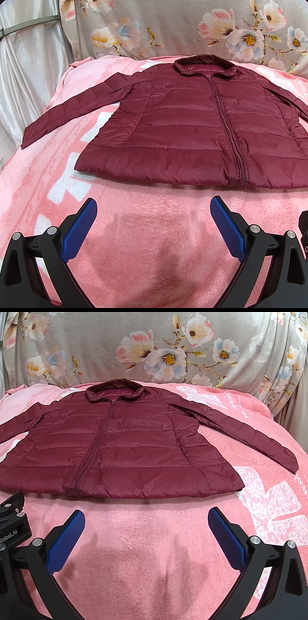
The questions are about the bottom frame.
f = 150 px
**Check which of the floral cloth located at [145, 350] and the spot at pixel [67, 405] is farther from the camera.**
The floral cloth located at [145, 350].

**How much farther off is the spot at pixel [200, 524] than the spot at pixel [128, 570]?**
~54 millimeters.

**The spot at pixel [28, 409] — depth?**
~418 millimeters.

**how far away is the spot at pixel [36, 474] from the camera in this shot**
~197 millimeters.

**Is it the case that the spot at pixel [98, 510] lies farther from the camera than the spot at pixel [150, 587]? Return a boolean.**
True

